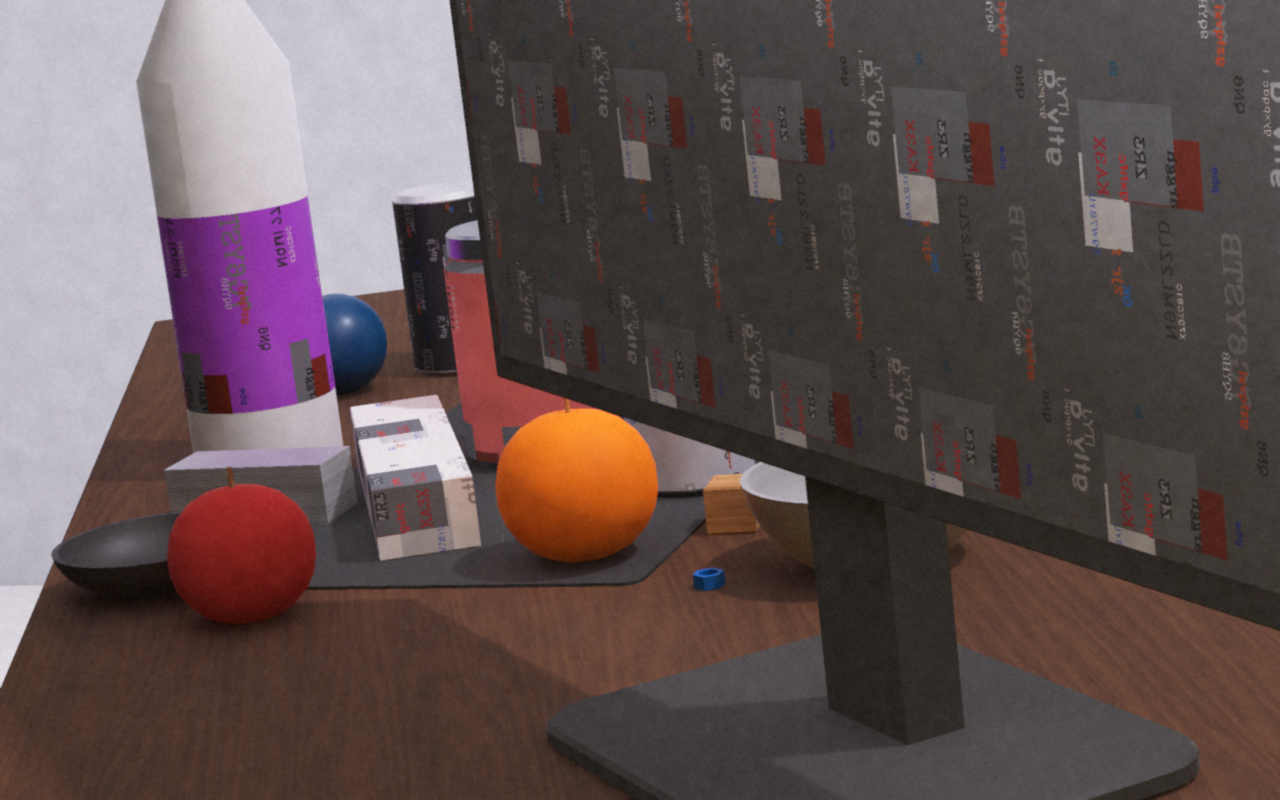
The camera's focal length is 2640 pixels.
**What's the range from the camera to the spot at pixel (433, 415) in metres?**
~1.46m

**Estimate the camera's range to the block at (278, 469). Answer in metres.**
~1.40m

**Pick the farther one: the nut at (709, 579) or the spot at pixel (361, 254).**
the spot at pixel (361, 254)

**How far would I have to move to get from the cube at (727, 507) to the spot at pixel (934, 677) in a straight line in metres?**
~0.35m

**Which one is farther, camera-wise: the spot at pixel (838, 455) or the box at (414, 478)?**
the box at (414, 478)

